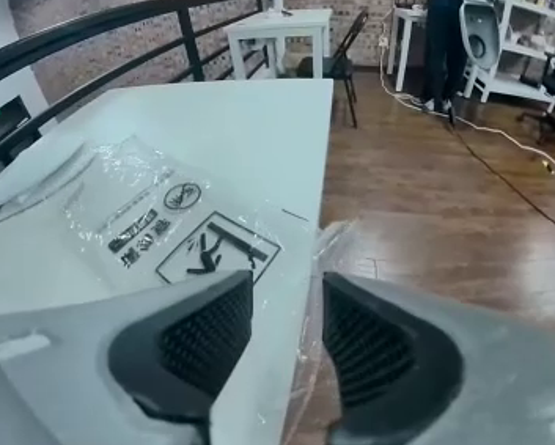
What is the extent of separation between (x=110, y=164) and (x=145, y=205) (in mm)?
129

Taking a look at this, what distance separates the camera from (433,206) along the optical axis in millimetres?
1091

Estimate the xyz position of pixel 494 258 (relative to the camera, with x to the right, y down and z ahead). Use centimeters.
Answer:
(97.1, 22.6, 88.1)

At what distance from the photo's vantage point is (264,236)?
207 mm

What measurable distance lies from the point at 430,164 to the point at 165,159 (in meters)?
1.477

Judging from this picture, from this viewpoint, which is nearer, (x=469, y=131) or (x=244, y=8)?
(x=469, y=131)

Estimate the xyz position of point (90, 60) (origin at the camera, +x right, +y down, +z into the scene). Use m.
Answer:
(-2.979, -2.279, 2.545)

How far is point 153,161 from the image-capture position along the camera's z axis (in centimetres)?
29.4

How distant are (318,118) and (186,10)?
1.256 metres

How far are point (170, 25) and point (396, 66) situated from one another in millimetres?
2825

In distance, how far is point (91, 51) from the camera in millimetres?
2423

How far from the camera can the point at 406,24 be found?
137.4cm

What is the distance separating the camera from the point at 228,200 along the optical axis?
23.6cm

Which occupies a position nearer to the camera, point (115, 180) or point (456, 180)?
point (115, 180)

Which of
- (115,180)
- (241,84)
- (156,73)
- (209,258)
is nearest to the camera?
(209,258)

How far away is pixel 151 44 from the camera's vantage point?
2331mm

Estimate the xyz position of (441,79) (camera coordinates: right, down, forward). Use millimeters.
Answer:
(1287, -1033, 1372)

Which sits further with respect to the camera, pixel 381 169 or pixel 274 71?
pixel 274 71

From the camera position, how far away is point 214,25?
1.195 m

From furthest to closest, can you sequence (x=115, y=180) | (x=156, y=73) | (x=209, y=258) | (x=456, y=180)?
(x=156, y=73) → (x=456, y=180) → (x=115, y=180) → (x=209, y=258)

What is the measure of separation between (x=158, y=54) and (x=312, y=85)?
0.948 metres

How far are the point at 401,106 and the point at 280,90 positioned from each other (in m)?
1.838

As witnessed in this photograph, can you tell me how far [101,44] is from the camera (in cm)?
233.8
